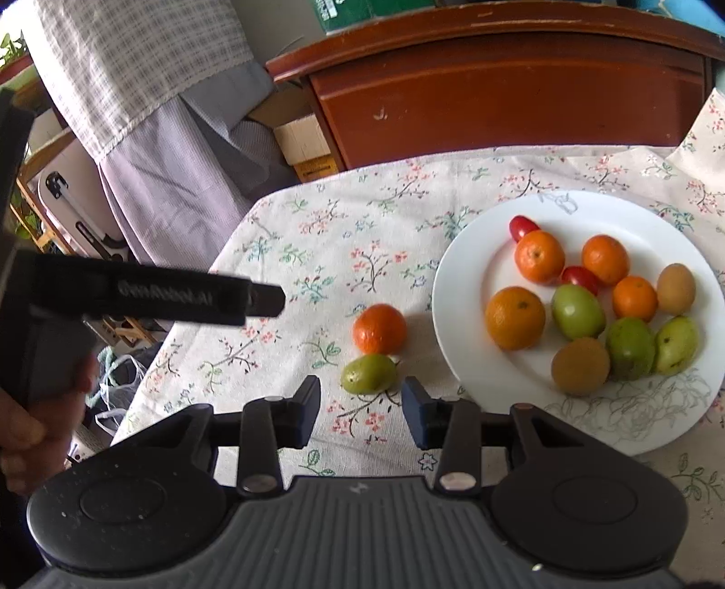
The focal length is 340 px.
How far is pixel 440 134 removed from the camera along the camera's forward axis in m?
0.31

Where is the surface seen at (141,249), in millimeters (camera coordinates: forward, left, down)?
(576, 440, -113)

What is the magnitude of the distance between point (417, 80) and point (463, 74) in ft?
0.15

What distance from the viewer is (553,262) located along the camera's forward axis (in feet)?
0.57

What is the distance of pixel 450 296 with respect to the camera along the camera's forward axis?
0.20 metres

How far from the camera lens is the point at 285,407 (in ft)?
0.33

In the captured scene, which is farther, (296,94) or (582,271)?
(296,94)

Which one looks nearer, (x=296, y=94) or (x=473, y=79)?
(x=473, y=79)

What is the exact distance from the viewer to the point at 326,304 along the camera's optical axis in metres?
0.25

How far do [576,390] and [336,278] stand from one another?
0.19 m

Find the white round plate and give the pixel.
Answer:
(458, 335)

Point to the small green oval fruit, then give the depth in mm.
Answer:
(368, 373), 180 mm

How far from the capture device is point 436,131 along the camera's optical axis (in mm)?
306

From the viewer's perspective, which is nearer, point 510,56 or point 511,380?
point 511,380

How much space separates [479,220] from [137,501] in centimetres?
25.2

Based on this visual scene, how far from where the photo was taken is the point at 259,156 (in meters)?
0.50

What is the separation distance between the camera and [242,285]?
4.96 inches

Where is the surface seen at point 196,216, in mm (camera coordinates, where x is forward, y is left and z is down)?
(528, 283, -155)

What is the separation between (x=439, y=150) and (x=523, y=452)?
329 millimetres
